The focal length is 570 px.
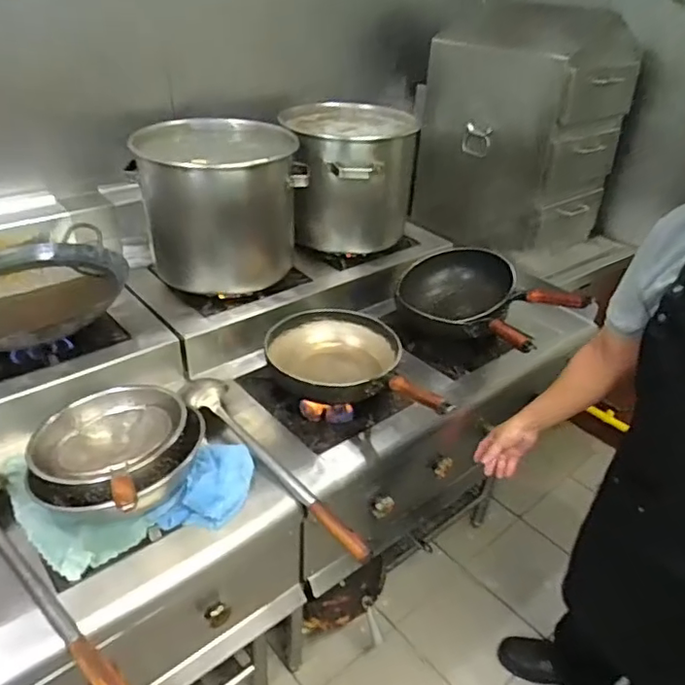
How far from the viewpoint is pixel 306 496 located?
971mm

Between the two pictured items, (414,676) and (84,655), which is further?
(414,676)

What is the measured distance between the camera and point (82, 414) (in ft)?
3.27

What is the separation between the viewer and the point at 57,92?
1330 mm

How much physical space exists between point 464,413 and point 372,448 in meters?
0.35

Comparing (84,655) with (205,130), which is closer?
(84,655)

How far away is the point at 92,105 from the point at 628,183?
5.338ft

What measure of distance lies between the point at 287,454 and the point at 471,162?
111.7cm

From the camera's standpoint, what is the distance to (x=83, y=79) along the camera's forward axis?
4.451 feet

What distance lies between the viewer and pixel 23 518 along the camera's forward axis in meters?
0.91

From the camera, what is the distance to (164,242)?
1.29m

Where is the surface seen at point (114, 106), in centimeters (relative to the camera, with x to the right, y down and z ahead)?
(-56.3, -58.1, 141.7)

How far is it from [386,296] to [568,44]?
74.4 centimetres

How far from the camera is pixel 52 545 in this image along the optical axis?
86.1 centimetres

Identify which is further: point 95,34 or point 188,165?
point 95,34

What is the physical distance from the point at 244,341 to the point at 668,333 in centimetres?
87.6

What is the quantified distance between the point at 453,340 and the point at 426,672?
0.90 metres

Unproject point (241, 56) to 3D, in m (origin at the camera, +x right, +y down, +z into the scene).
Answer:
(-0.295, -0.834, 1.687)

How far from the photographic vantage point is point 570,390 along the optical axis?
43.66 inches

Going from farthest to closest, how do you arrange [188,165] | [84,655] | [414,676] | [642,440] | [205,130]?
1. [414,676]
2. [205,130]
3. [188,165]
4. [642,440]
5. [84,655]

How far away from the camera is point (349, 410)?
4.058 feet

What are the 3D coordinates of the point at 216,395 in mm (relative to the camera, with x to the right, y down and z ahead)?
(-250, 106, 1123)

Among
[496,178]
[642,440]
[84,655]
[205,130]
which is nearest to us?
[84,655]
